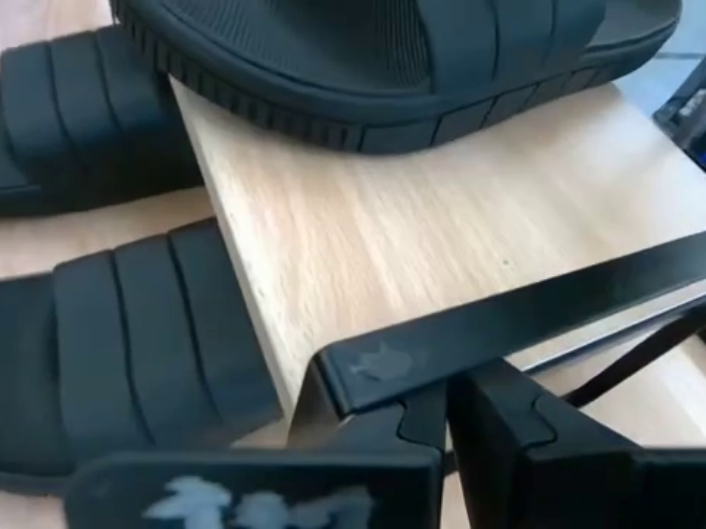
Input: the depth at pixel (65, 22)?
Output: The depth of pixel (65, 22) is 37.7 cm.
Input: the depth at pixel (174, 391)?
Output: The depth of pixel (174, 391) is 18.5 cm.
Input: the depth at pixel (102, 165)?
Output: The depth of pixel (102, 165) is 27.3 cm.
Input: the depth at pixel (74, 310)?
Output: The depth of pixel (74, 310) is 19.7 cm.
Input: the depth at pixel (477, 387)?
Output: The depth of pixel (477, 387) is 7.4 cm.
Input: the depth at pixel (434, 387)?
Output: The depth of pixel (434, 387) is 7.4 cm.
